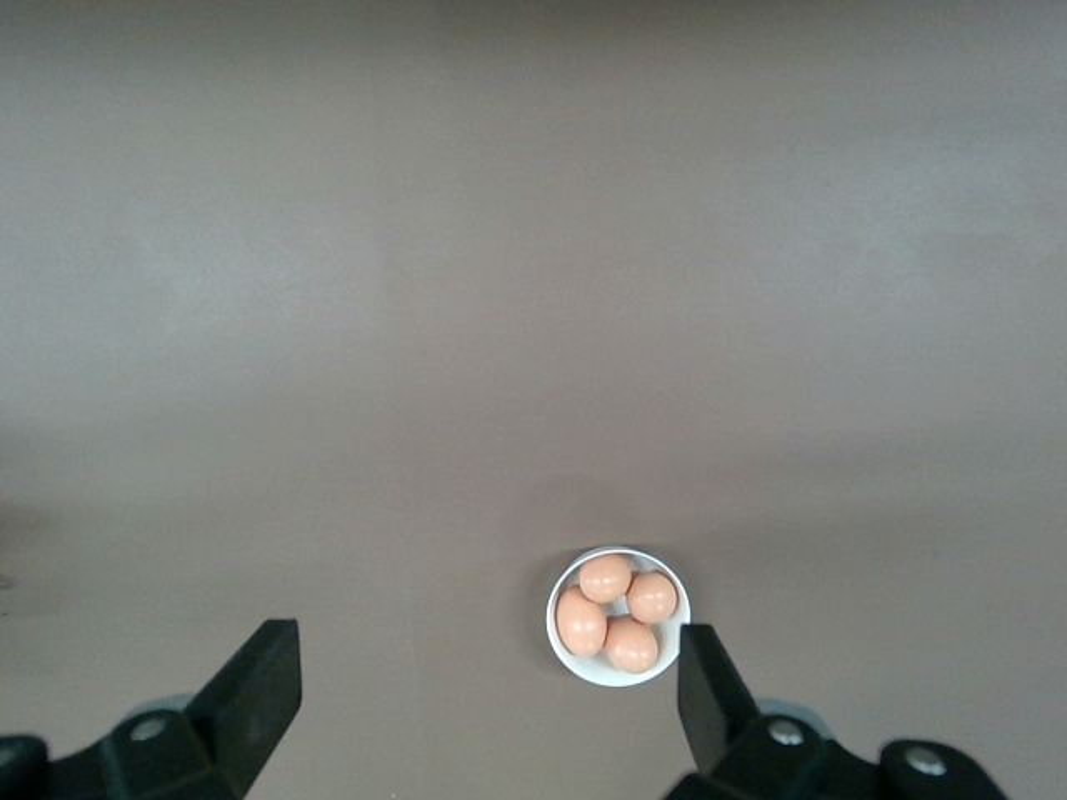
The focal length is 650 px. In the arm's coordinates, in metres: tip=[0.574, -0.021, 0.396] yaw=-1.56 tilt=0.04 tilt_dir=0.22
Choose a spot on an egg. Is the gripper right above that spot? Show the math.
Egg: pixel (579, 617)
Spot straight below the gripper: (524, 435)
Error right in the picture: about 0.043 m
Error up in the picture: about -0.146 m
Picture right, in the arm's axes = (cos(yaw), sin(yaw)) = (cos(-1.56), sin(-1.56)) = (0.011, -1.000)
Picture up, in the arm's axes = (-sin(yaw), cos(yaw)) = (1.000, 0.011)
Move = error right * picture right + error up * picture up = 0.043 * (0.011, -1.000) + (-0.146) * (1.000, 0.011) = (-0.146, -0.045) m
Goal = tip + move = (0.574, -0.021) + (-0.146, -0.045) = (0.428, -0.066) m
Length of the move = sqrt((-0.146)^2 + (-0.045)^2) = 0.153 m
Lined up (within 0.02 m)? 0.153 >= 0.02, so no
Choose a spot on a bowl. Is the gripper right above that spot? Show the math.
Bowl: pixel (591, 667)
Spot straight below the gripper: (524, 435)
Error right in the picture: about 0.053 m
Error up in the picture: about -0.192 m
Picture right, in the arm's axes = (cos(yaw), sin(yaw)) = (cos(-1.56), sin(-1.56)) = (0.011, -1.000)
Picture up, in the arm's axes = (-sin(yaw), cos(yaw)) = (1.000, 0.011)
Move = error right * picture right + error up * picture up = 0.053 * (0.011, -1.000) + (-0.192) * (1.000, 0.011) = (-0.191, -0.055) m
Goal = tip + move = (0.574, -0.021) + (-0.191, -0.055) = (0.383, -0.076) m
Length of the move = sqrt((-0.191)^2 + (-0.055)^2) = 0.199 m
Lined up (within 0.02 m)? 0.199 >= 0.02, so no
